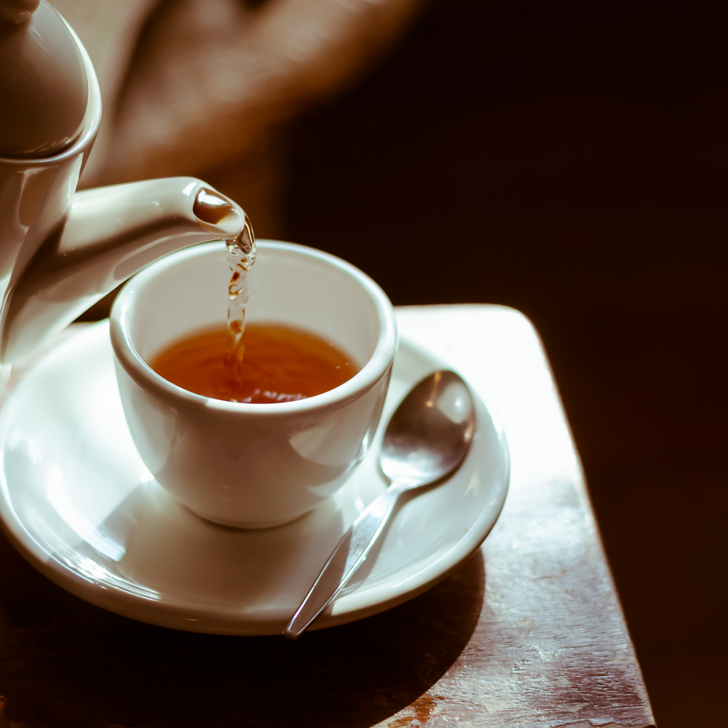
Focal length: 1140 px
Edge to edge, the white teacup at pixel (x=237, y=433) spans 3.2 inches.
Edge to edge, the spoon handle at pixel (x=344, y=560) spans 0.3 inches.
Between the metal spoon at pixel (x=408, y=467) and the white teacup at pixel (x=237, y=433), the nearer to the camera turns out to be the white teacup.
